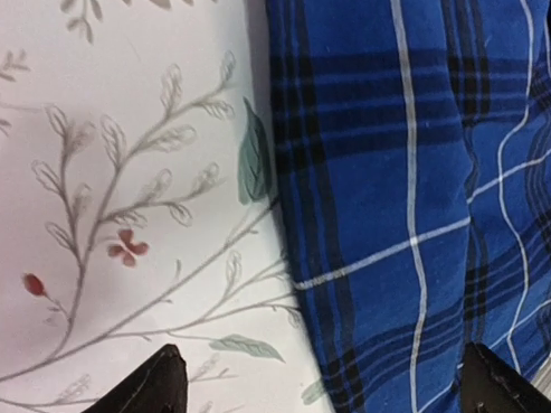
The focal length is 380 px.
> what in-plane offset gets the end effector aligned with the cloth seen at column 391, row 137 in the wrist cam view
0.026 meters to the right / 0.038 meters up
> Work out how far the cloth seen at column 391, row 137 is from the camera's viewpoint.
0.145 meters
